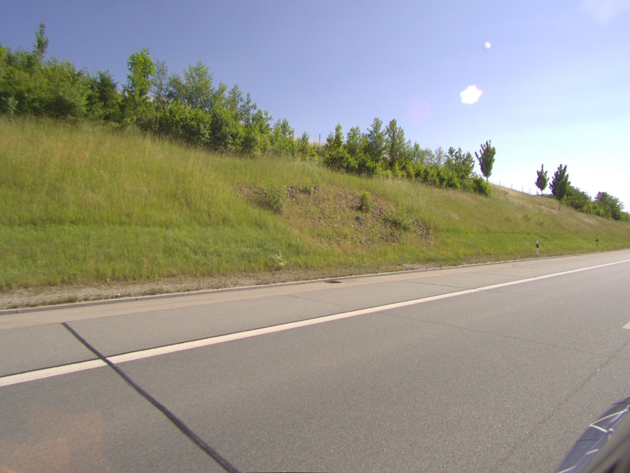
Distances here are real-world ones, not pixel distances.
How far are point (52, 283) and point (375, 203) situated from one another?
20.9 meters

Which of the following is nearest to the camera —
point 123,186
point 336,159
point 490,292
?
point 490,292

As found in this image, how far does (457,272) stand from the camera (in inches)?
648

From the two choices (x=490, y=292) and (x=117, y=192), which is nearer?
(x=490, y=292)

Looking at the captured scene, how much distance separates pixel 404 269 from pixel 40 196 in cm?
1326

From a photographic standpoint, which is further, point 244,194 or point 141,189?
point 244,194

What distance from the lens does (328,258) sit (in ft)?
51.0

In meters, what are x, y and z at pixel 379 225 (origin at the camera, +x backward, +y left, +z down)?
(-22.68, -3.67, -0.60)

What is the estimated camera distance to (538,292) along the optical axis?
10.9m

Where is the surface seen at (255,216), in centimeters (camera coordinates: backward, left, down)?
(-1630, 253, -82)

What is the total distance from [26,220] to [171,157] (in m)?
7.34

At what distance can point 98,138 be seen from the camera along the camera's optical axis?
15.0m

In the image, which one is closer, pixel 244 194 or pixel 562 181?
pixel 244 194

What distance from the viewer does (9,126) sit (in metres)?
15.2

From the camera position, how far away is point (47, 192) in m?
11.9

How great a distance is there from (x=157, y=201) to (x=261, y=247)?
4.18 metres

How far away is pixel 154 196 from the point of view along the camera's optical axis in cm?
1396

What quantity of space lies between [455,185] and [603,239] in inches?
870

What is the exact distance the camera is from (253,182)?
21.3 m

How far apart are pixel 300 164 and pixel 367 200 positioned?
17.3 ft

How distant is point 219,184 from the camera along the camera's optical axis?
58.3 feet

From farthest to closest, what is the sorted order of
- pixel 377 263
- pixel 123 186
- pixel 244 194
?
pixel 244 194 > pixel 377 263 > pixel 123 186

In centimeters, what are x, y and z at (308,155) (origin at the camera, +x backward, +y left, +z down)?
(-3051, 56, -608)
